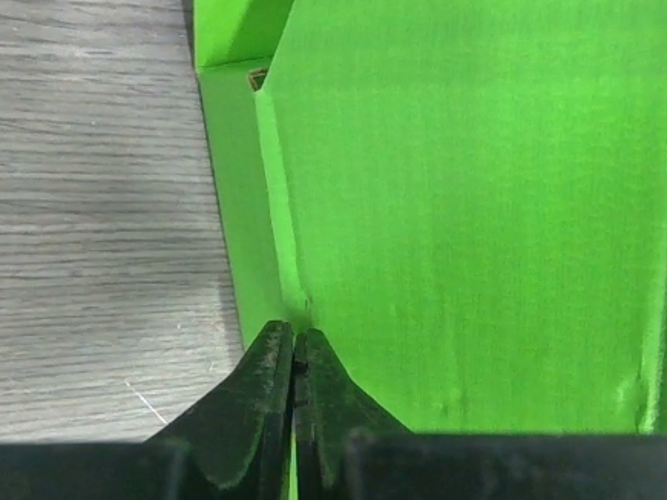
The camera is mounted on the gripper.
Question: Please tell me the depth of the point at (x=128, y=307) as seen from the camera.
A) 15.9 centimetres
B) 6.5 centimetres
C) 10.1 centimetres
D) 4.1 centimetres
Answer: A)

Question: Now determine: the point at (x=114, y=25) or the point at (x=210, y=299), which is farther from the camera?
A) the point at (x=114, y=25)
B) the point at (x=210, y=299)
Answer: B)

Question: i need the depth for the point at (x=158, y=255)
A) 15.9 centimetres
B) 32.0 centimetres
Answer: A)

Question: As seen in the photo, which lies farther from the camera: the point at (x=40, y=22) or the point at (x=422, y=2)?
A) the point at (x=40, y=22)
B) the point at (x=422, y=2)
Answer: A)

Question: distance camera the point at (x=652, y=158)
A) 10.3 centimetres
B) 5.1 centimetres
Answer: A)

